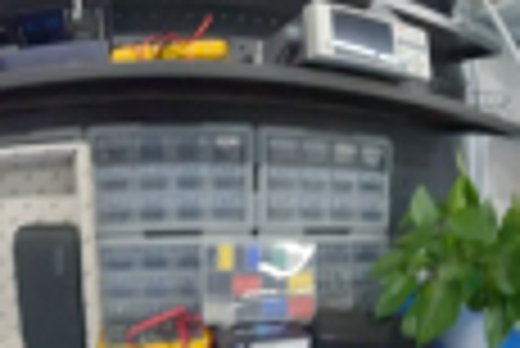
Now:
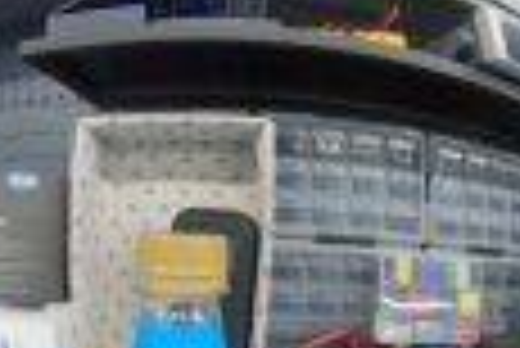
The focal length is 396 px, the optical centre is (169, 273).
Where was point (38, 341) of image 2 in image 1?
out of view
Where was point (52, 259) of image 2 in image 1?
out of view
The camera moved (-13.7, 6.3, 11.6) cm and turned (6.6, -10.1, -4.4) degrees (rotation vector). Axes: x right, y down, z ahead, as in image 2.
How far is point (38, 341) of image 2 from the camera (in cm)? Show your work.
In image 1: out of view, so can't triangulate
Depth ≈ 46.8 cm
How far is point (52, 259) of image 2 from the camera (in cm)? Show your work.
In image 1: out of view, so can't triangulate
Depth ≈ 56.8 cm
